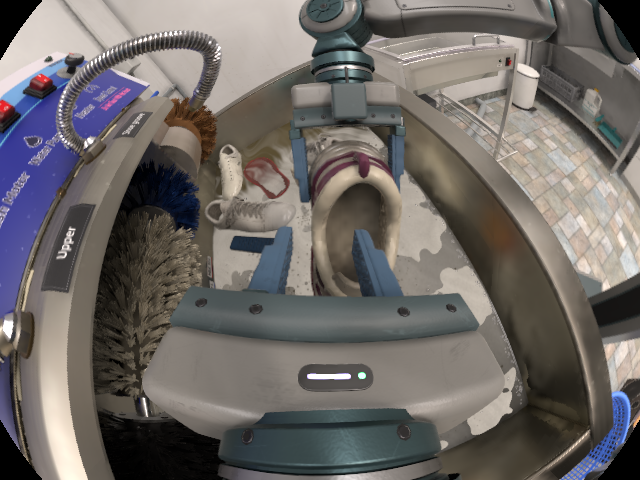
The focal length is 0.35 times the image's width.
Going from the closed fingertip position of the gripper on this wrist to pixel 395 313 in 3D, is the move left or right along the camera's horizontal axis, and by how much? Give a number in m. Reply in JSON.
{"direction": "right", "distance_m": 0.024}

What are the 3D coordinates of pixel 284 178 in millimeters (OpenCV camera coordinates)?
(-93, -161, 560)

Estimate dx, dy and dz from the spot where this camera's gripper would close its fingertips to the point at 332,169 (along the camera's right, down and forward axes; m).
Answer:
(0.008, -0.058, 0.011)

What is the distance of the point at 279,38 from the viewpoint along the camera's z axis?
0.751 meters

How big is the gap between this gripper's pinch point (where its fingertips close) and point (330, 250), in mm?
113

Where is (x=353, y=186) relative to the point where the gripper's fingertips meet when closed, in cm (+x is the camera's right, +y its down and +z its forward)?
(3.4, -5.7, 6.6)

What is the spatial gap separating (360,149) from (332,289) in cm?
14.2

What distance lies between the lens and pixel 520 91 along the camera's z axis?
0.971 metres

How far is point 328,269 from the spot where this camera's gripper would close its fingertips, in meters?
0.047

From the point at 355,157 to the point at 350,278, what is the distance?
0.620ft

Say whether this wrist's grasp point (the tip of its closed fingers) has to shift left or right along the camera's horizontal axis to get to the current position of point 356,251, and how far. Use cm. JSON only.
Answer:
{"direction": "right", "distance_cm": 2.3}

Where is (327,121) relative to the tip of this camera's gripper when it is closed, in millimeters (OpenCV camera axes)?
(5, -118, 35)

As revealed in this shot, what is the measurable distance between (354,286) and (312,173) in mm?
132

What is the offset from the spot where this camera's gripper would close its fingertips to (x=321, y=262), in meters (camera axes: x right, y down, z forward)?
(-0.001, 0.021, 0.038)

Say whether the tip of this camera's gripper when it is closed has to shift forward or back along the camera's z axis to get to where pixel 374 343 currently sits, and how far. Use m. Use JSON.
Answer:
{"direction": "back", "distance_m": 0.105}

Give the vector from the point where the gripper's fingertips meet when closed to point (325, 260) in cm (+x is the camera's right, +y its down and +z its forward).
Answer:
(0.3, 1.9, 3.8)

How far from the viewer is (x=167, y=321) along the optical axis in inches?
4.41

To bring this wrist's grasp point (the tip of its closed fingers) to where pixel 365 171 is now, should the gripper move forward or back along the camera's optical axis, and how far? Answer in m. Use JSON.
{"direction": "back", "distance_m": 0.020}

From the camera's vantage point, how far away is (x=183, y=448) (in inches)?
2.96

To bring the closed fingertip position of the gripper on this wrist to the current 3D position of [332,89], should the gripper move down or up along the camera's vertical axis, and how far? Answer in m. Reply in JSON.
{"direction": "up", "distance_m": 0.135}
